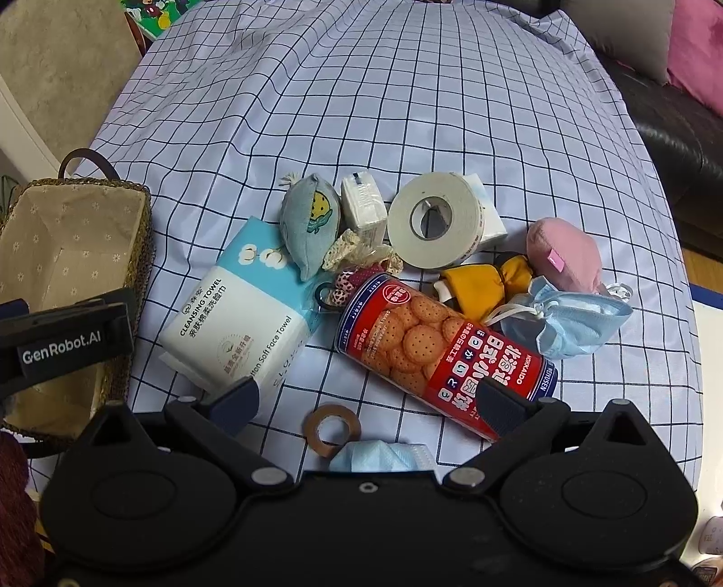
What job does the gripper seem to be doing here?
It seems to be picking up or sorting the assorted items, perhaps to put them in the basket.
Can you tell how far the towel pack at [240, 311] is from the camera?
25 cm
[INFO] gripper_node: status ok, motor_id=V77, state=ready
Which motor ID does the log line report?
The log line reports motor ID V77.
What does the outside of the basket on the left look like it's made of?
Woven plant fibre, like wicker
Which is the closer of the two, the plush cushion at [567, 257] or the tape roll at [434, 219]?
the plush cushion
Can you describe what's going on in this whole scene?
A black gripper reaches over a surface covered with a checked cloth, where a pile of assorted items is gathered in the middle. A lined woven basket sits on the left, and part of a dark sofa with cushions shows at the upper right.
